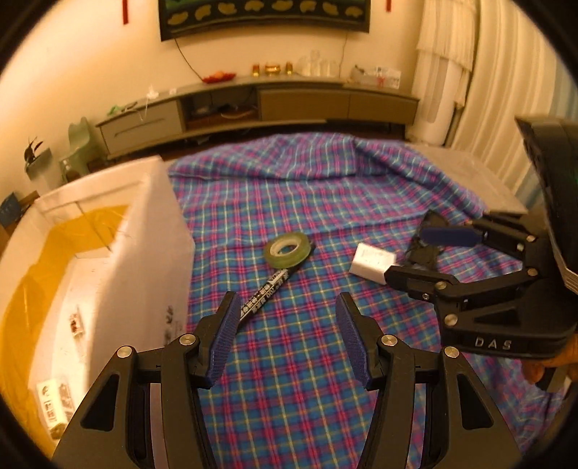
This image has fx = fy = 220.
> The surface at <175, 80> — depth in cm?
About 113.8 cm.
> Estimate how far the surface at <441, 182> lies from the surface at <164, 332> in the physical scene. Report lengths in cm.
About 39.8 cm.
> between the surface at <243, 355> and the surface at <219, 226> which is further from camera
The surface at <219, 226>.
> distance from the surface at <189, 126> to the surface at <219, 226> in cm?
About 129.3 cm.
